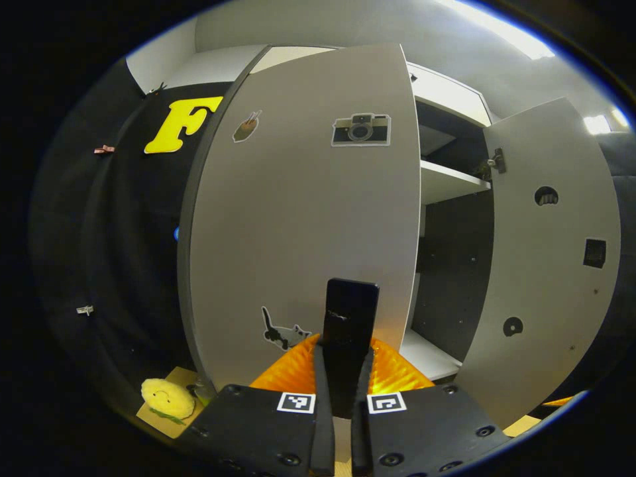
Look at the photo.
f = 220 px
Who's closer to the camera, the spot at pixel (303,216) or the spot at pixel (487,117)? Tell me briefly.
Closer: the spot at pixel (303,216)
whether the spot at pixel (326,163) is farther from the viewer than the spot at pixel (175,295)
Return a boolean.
false
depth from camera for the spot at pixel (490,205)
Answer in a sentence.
Its depth is about 12.1 inches.
